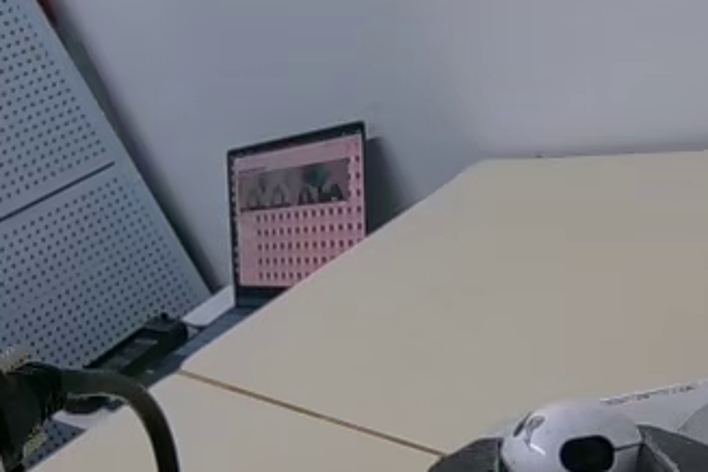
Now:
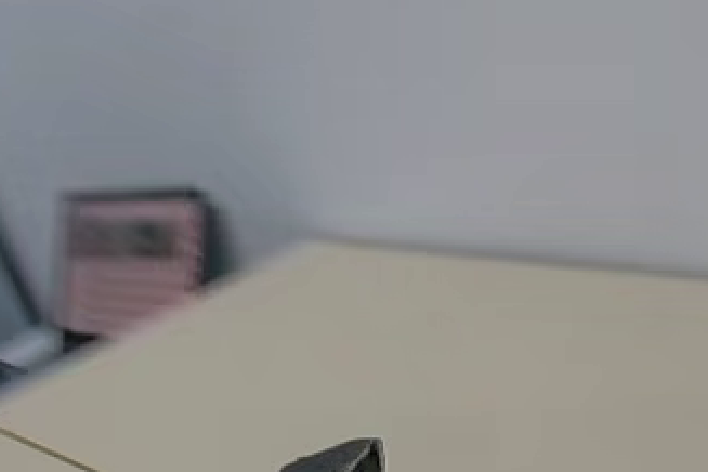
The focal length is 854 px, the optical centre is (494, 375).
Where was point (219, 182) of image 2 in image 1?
[379, 113]
